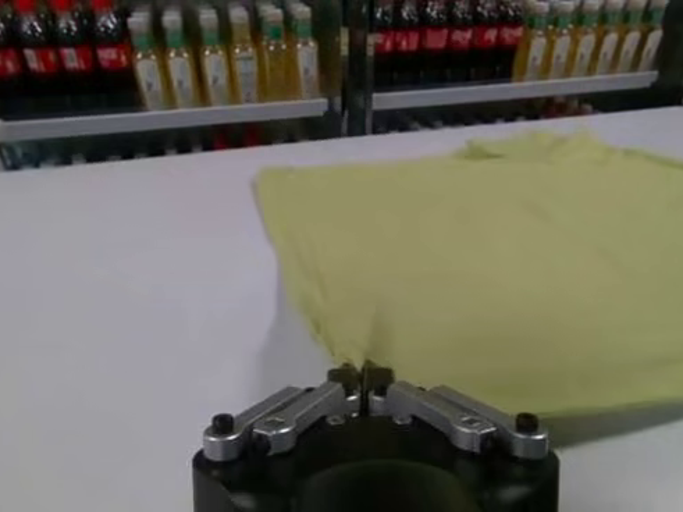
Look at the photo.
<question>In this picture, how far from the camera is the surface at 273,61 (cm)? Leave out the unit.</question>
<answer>107.7</answer>
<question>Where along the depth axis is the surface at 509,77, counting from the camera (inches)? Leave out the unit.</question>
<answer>49.7</answer>
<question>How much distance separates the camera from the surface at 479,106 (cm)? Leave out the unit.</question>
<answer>143.8</answer>
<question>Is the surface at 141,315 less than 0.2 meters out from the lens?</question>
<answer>no</answer>
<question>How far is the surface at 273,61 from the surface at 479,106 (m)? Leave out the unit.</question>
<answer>0.694</answer>
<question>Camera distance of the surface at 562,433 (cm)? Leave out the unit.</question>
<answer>25.0</answer>
